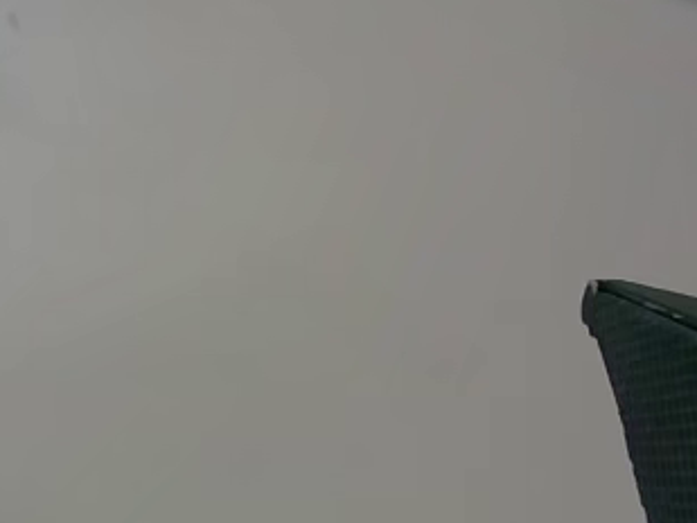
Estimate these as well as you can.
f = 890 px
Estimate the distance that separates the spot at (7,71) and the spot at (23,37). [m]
Approximately 0.031 metres.
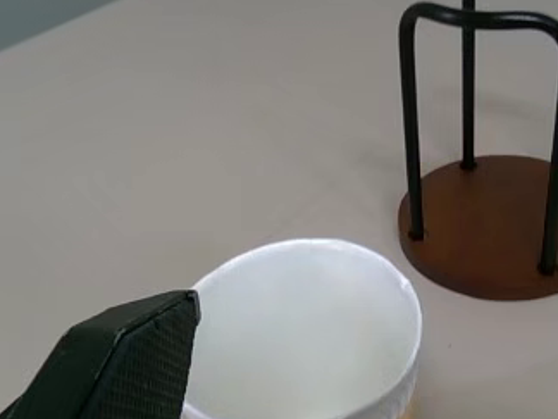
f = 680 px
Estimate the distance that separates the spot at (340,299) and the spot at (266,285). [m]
Approximately 0.024 metres.
